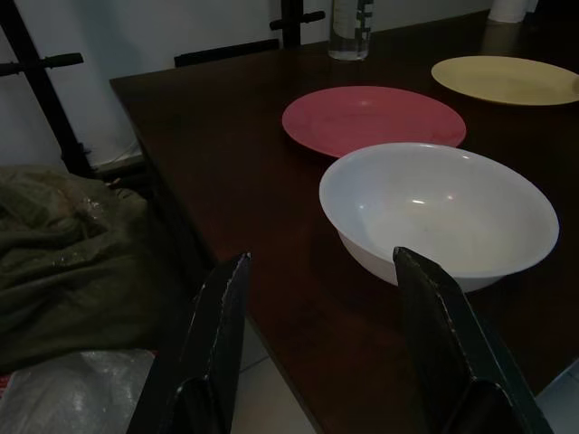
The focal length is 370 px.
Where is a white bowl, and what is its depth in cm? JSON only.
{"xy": [445, 202], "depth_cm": 29.7}
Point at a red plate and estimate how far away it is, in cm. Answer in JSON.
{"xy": [336, 121], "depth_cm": 46.0}
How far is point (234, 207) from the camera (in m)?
0.332
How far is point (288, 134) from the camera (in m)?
0.406
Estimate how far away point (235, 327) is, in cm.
8.6
